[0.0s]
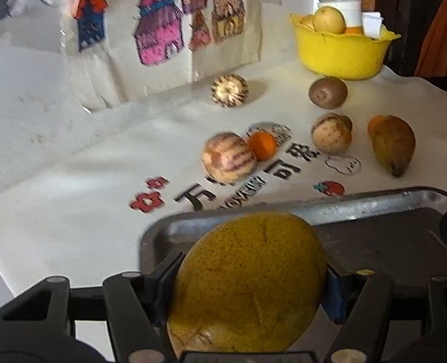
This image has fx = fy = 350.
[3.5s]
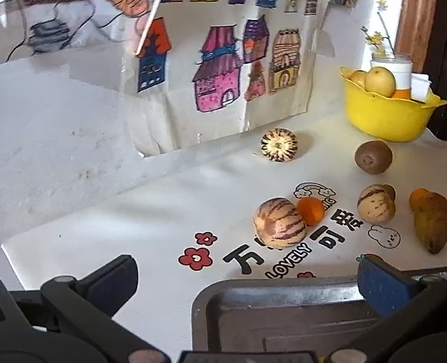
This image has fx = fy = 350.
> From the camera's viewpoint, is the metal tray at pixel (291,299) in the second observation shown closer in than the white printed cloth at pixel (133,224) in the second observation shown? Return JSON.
{"result": true}
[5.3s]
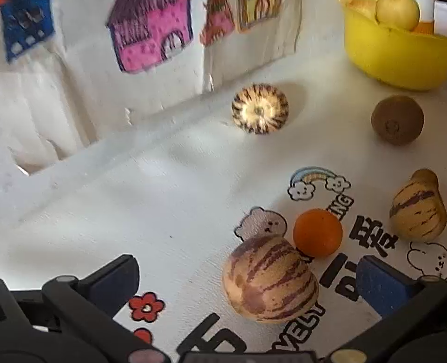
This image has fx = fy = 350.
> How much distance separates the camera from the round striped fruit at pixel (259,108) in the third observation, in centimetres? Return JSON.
{"result_cm": 30.7}
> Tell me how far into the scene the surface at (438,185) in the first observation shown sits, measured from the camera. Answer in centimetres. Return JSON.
{"result_cm": 33.8}
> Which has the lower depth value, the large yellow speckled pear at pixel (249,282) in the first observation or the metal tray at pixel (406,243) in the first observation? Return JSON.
{"result": "large yellow speckled pear"}
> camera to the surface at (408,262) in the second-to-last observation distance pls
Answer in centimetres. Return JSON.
{"result_cm": 33.1}
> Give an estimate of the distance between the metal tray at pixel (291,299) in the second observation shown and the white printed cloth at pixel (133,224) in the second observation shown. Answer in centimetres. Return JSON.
{"result_cm": 17.8}
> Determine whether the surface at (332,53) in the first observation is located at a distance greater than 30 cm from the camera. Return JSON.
{"result": true}
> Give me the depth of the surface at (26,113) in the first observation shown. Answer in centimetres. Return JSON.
{"result_cm": 32.5}
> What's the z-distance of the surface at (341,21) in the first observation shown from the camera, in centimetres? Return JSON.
{"result_cm": 51.2}
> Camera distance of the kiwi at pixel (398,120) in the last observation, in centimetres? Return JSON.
{"result_cm": 30.4}
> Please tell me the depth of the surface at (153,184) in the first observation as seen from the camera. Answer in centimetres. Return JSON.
{"result_cm": 34.3}
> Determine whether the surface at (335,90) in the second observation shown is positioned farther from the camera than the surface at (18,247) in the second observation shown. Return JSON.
{"result": true}
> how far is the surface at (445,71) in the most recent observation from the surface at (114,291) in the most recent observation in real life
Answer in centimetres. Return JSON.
{"result_cm": 47.9}
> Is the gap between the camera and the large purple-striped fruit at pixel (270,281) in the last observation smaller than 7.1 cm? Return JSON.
{"result": false}
